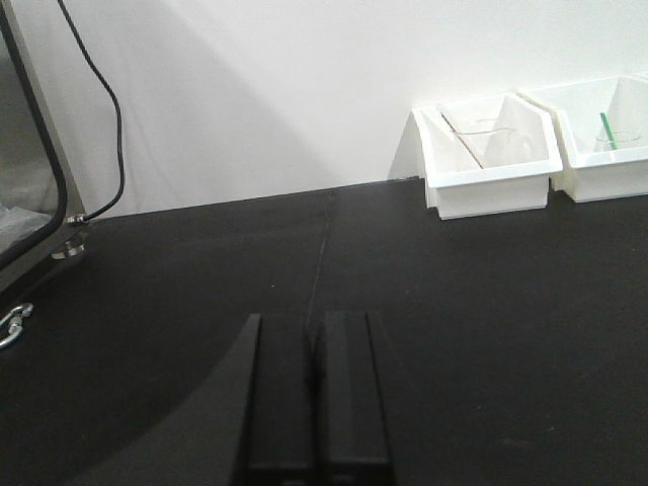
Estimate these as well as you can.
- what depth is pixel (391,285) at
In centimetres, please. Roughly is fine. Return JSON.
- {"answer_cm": 52}
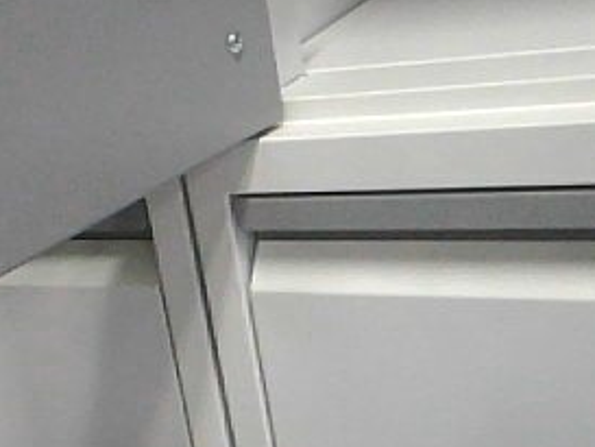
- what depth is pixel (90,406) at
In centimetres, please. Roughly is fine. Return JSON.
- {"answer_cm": 54}
